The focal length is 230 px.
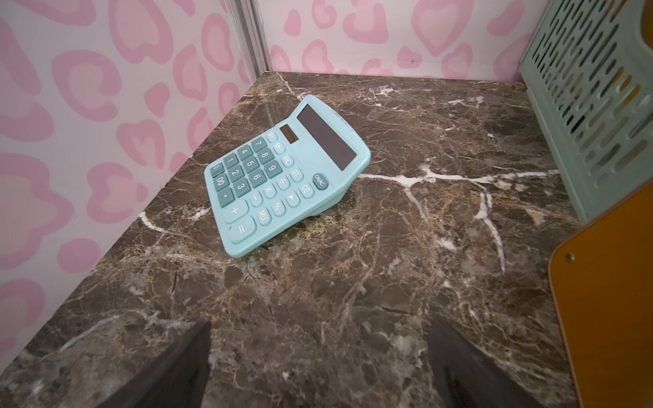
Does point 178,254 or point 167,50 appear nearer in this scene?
point 178,254

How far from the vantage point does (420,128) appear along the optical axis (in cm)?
27.0

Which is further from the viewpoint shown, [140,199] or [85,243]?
[140,199]

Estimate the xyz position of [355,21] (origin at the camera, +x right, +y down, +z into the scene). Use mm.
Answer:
(55, -254, 340)

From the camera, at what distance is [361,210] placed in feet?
0.692

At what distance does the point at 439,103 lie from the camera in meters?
0.296

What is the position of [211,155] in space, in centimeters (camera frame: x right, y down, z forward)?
(-13.6, -5.7, 28.9)

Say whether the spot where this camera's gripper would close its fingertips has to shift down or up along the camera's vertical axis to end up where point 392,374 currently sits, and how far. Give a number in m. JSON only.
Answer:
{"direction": "down", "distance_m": 0.047}

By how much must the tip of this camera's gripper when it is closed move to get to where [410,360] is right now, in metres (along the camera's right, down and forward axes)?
(0.057, 0.041, 0.046)

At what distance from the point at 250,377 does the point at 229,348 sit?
0.93 inches

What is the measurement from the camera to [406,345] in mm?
146

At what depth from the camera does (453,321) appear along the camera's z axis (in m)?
0.151

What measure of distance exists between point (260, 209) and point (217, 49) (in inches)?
12.43

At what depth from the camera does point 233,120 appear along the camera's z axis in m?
0.334

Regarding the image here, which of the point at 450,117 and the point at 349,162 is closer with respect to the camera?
the point at 349,162

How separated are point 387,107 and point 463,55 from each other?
0.464 feet

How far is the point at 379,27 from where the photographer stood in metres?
0.335

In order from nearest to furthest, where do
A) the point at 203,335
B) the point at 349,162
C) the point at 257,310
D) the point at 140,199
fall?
the point at 203,335 → the point at 257,310 → the point at 349,162 → the point at 140,199

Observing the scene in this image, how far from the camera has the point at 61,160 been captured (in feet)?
0.729

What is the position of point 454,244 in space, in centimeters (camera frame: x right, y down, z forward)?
(10.8, 3.1, 18.1)

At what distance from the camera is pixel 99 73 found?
0.781 feet

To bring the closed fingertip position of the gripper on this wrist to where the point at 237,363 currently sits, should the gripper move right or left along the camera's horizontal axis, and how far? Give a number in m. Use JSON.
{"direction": "left", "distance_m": 0.054}

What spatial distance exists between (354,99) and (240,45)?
9.14 inches

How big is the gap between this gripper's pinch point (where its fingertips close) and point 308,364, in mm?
69

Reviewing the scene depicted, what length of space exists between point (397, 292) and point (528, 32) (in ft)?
1.189

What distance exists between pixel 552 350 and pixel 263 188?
226 mm

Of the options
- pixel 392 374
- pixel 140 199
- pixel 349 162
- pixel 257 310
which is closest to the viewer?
pixel 392 374
